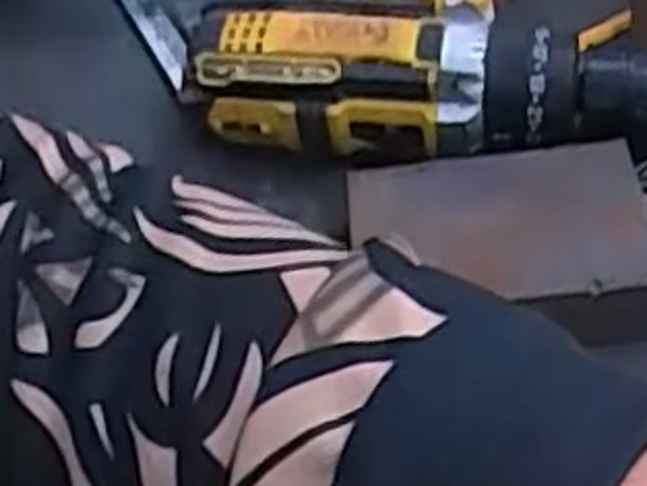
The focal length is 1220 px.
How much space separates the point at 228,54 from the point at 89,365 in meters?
0.24

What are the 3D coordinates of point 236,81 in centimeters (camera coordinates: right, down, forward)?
(-3.2, -5.9, 44.2)

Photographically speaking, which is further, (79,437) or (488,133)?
(488,133)

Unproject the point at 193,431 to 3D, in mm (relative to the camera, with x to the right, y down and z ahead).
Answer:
(-21, 31, 205)

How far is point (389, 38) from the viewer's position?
0.43 meters

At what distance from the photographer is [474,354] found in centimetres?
19.1

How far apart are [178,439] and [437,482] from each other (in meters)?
0.05

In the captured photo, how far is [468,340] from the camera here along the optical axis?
19.4cm

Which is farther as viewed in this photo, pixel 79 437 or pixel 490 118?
pixel 490 118

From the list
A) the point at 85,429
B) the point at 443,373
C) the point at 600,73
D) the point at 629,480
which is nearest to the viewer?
the point at 629,480

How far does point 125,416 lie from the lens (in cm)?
21.5

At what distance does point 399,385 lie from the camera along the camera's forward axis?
192 millimetres

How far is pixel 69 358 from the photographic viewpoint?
0.22 m

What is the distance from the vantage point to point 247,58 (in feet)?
1.45

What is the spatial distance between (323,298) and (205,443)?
3.0cm

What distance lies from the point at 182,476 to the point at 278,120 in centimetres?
25.9

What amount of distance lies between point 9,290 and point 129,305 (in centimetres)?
2.4

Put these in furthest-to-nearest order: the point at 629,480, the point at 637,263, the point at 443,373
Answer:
the point at 637,263 > the point at 443,373 > the point at 629,480

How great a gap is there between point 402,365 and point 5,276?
0.08 meters

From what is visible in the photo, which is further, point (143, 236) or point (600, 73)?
point (600, 73)

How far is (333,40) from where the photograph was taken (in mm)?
437

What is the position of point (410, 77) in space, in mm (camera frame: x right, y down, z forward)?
(31, -59, 430)

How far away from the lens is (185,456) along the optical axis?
0.21 m
